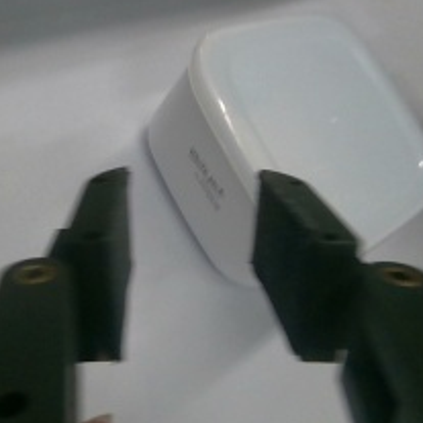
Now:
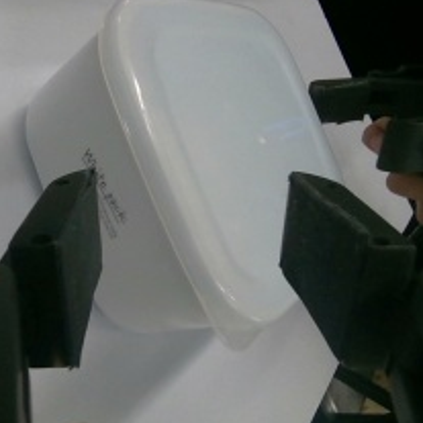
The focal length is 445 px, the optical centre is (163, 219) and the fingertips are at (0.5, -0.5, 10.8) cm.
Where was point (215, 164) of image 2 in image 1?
[287, 146]
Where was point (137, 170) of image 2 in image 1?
[227, 158]
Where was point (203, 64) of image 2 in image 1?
[273, 71]
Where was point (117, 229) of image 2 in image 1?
[219, 203]
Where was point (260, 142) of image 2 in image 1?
[333, 121]
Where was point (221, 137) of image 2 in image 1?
[292, 125]
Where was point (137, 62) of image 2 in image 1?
[217, 81]
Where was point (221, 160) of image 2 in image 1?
[293, 142]
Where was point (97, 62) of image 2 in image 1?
[189, 86]
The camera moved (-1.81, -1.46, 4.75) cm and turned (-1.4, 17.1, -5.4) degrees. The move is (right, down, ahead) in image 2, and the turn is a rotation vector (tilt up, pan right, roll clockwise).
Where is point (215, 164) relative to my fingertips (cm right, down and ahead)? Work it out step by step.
Match in image 1: (287, 146)
Lens distortion: small
With the camera's turn undone = (287, 146) rotated by (1.4, -17.1, 5.4) degrees = (158, 143)
Parallax in x = 158 - 215 = -57 px
Pixels from centre = 158 - 163 = -5 px
Depth = (focal length * move right - pixels from centre * move ahead) / parallax = (445 * (-1.81) - (-5) * 4.75) / (-57) = (-805.45 - (-23.75)) / (-57) = -781.7 / (-57) = 13.7 cm
Right of the camera = (x - centre x) * depth / focal length = (215 - 163) * 13.7 / 445 = 1.6 cm
Down from the camera = (y - centre y) * depth / focal length = (164 - 219) * 13.7 / 445 = -1.7 cm
From the fingertips = (right, down, depth) - fingertips = (1.6, -1.7, 13.7) - (0.5, -0.5, 10.8) = (1.1, -1.2, 2.9) cm
Between the fingers? no
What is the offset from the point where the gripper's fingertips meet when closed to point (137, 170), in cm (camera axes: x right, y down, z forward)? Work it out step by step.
Match in image 1: (227, 158)
Lens distortion: small
With the camera's turn undone = (227, 158) rotated by (1.4, -17.1, 5.4) degrees = (99, 147)
Parallax in x = 99 - 137 = -38 px
Pixels from centre = 99 - 163 = -64 px
Depth = (focal length * move right - pixels from centre * move ahead) / parallax = (445 * (-1.81) - (-64) * 4.75) / (-38) = (-805.45 - (-304)) / (-38) = -501.45 / (-38) = 13.2 cm
Right of the camera = (x - centre x) * depth / focal length = (137 - 163) * 13.2 / 445 = -0.8 cm
Down from the camera = (y - centre y) * depth / focal length = (170 - 219) * 13.2 / 445 = -1.5 cm
From the fingertips = (right, down, depth) - fingertips = (-0.8, -1.5, 13.2) - (0.5, -0.5, 10.8) = (-1.3, -1.0, 2.4) cm
Between the fingers? no
